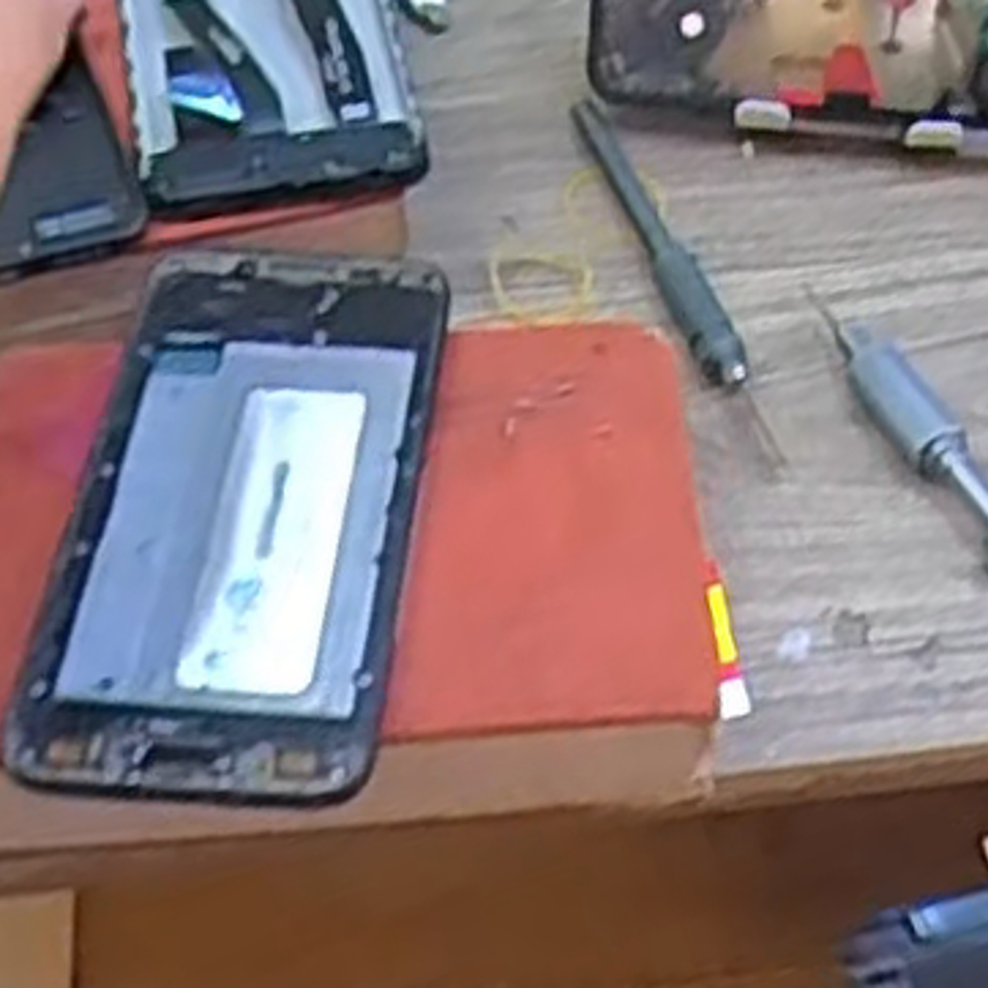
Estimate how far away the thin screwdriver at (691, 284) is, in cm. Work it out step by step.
Edge pixels: (584, 97), (780, 468)
True size across the line of sight ~ 11.8 cm
Apparent size = sqrt((780 - 584)**2 + (468 - 97)**2) = 420 px
Focal length ~ 1800 px
Depth = focal length * true size / apparent size = 1800 * 11.8 / 420 = 50.6 cm
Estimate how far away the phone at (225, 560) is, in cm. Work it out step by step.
Edge pixels: (270, 253), (180, 801)
True size across the line of sight ~ 12.2 cm
Apparent size = sqrt((270 - 180)**2 + (801 - 253)**2) = 555 px
Depth = focal length * true size / apparent size = 1800 * 12.2 / 555 = 39.6 cm
